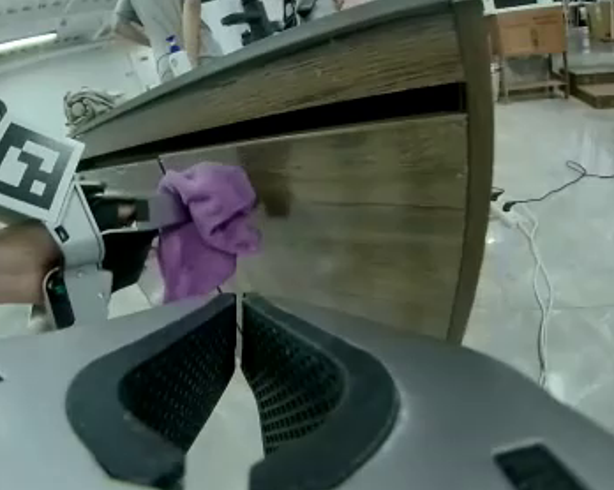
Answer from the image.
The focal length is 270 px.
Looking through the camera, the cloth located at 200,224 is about 9.4 inches away.
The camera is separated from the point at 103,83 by 134.8 inches.
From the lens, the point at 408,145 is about 8.0 inches away.
